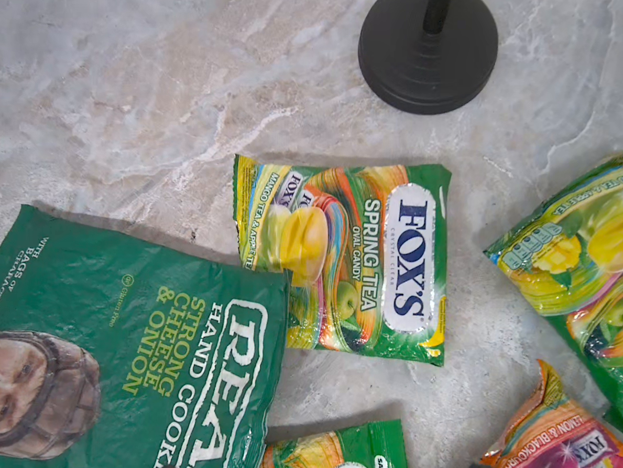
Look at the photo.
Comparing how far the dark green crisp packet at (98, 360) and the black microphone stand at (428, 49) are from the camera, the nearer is the dark green crisp packet.
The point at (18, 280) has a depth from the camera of 26 cm.
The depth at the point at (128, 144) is 32 cm.
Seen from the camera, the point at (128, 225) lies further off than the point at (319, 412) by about 6 cm.
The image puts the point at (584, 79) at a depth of 31 cm.
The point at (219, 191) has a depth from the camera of 30 cm.
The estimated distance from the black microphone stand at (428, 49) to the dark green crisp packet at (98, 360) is 34 cm.
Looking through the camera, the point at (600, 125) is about 29 cm away.
